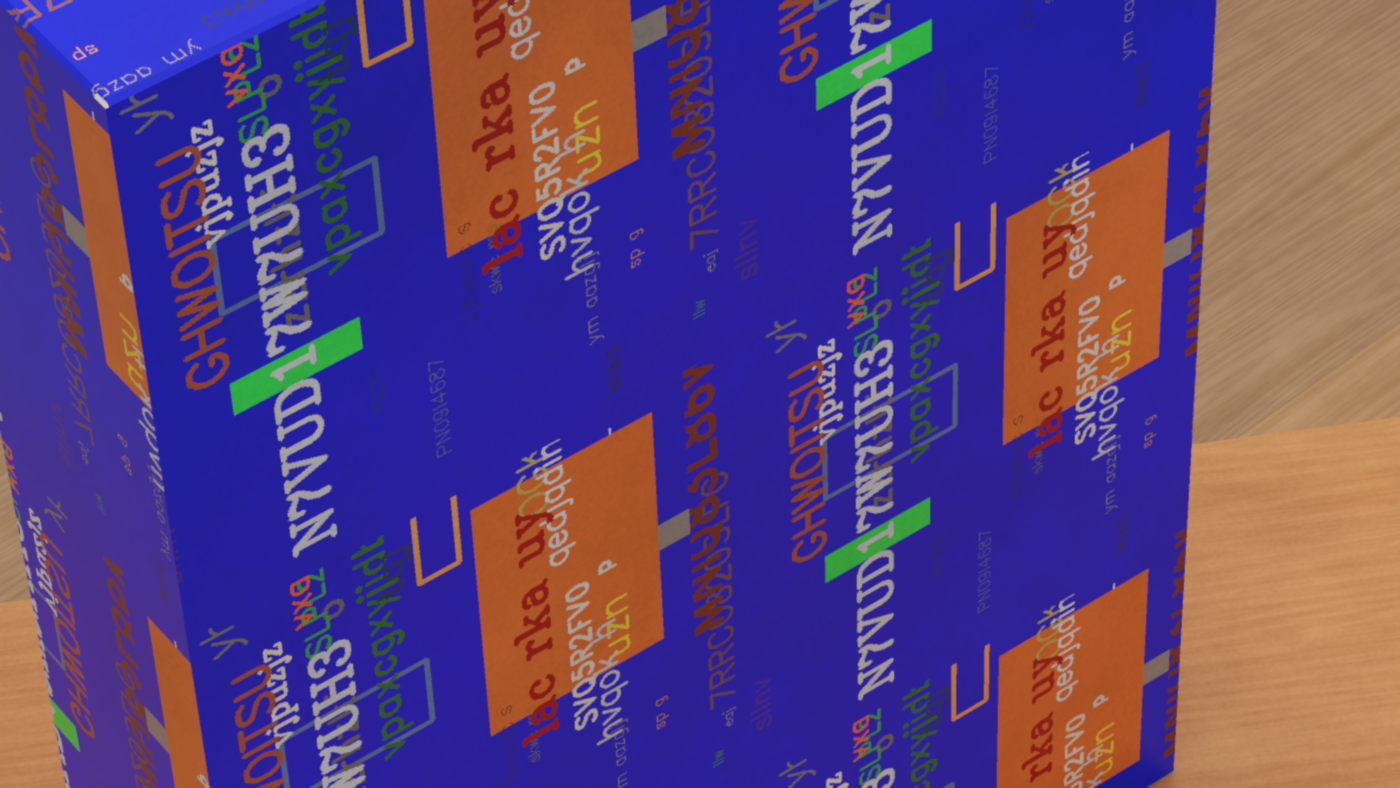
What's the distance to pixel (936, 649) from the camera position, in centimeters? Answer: 82.4
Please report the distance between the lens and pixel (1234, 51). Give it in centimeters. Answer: 252.9
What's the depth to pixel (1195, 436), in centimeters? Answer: 233.6
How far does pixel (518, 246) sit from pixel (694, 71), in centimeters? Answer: 3.5
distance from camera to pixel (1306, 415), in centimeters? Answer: 144.4
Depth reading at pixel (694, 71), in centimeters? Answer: 70.0
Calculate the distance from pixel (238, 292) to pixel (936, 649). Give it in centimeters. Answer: 19.4
